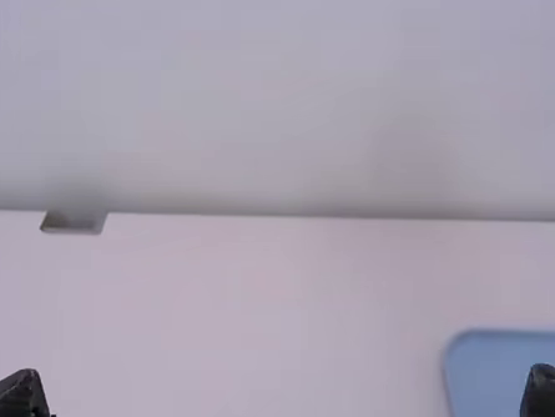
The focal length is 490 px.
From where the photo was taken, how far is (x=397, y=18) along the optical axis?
15.85 inches

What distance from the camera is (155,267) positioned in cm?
47.6

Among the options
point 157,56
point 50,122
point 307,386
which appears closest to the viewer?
point 307,386

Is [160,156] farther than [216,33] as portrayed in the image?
Yes

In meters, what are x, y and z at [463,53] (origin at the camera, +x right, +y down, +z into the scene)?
(0.161, -0.135, 0.423)

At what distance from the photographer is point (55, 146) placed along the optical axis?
498mm

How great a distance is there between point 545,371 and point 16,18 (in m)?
0.456

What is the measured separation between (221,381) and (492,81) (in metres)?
0.353

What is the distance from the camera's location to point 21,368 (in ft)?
1.347

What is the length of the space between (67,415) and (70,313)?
3.71 inches

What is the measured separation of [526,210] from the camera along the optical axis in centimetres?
55.0

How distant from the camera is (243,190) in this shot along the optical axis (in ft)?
1.753

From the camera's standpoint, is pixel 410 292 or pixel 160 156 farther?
pixel 160 156

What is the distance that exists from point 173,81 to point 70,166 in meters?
0.159

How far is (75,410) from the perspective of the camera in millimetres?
377

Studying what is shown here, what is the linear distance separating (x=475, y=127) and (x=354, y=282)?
7.55 inches

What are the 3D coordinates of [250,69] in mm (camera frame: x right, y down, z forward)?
(-24, -123, 436)

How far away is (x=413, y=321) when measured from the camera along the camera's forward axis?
438mm

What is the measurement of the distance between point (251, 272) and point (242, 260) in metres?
0.018

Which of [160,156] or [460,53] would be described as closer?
[460,53]

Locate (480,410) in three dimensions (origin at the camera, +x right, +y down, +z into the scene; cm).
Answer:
(16.1, 15.9, 38.0)

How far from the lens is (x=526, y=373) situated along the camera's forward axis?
0.402m

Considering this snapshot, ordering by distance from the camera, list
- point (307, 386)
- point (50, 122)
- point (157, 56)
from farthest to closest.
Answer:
1. point (50, 122)
2. point (157, 56)
3. point (307, 386)
